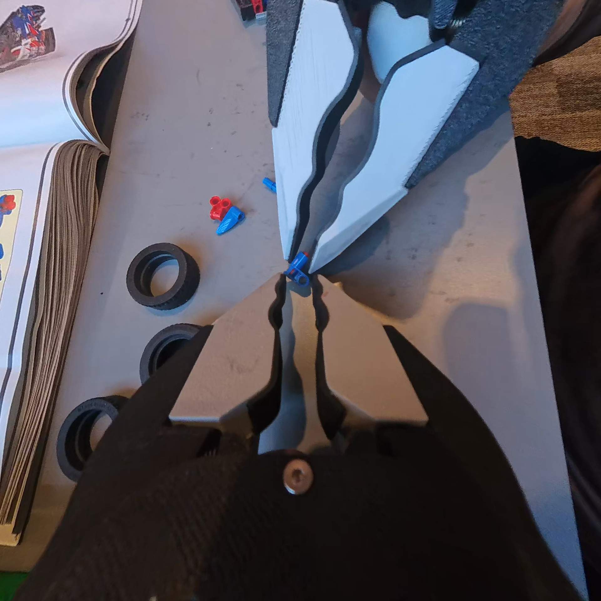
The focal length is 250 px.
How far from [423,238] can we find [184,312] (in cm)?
15.6

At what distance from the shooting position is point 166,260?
0.174 meters

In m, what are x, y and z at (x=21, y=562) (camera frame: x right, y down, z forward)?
(-0.154, 0.145, 0.140)

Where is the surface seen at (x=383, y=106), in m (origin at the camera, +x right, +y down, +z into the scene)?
(0.031, -0.073, 0.095)

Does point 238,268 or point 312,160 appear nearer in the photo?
point 312,160

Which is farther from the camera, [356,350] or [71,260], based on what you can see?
[71,260]

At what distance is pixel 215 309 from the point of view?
0.161 m

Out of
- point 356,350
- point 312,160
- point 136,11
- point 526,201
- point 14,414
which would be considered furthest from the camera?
point 136,11

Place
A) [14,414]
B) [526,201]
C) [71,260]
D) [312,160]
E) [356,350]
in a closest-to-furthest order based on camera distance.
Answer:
[356,350] → [312,160] → [14,414] → [71,260] → [526,201]

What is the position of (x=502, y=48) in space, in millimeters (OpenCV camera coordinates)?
(63, -78, 78)

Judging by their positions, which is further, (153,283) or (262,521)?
(153,283)

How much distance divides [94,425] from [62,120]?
8.53 inches

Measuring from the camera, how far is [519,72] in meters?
0.079

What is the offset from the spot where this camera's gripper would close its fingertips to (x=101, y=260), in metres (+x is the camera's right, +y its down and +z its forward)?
(-0.145, -0.014, 0.031)

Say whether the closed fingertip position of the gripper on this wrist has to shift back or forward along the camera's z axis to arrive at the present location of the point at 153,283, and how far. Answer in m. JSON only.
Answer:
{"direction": "forward", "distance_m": 0.020}

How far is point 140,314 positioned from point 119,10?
0.324 metres

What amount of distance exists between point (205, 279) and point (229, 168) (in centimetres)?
8.7

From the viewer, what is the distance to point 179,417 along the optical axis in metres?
0.064

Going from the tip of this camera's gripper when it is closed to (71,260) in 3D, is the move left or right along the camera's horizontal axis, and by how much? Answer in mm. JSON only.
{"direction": "left", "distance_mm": 159}

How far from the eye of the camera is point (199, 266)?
170 mm

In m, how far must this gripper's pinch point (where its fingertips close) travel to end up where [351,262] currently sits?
0.033

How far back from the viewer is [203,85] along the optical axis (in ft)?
0.694

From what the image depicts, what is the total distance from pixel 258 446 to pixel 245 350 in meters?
0.080

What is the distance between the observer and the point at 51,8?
0.903ft

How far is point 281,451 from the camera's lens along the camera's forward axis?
0.134m

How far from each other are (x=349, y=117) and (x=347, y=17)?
0.099 m

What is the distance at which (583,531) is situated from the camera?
14.8 centimetres
